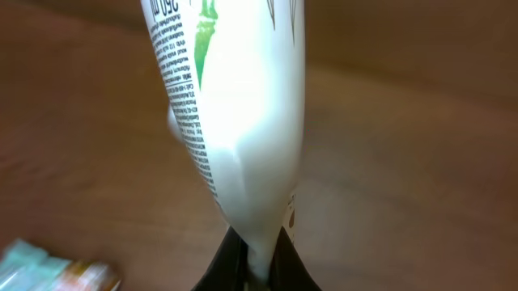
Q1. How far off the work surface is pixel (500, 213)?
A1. 0 mm

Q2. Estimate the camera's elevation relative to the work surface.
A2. 328 mm

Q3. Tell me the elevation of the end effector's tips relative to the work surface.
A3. 228 mm

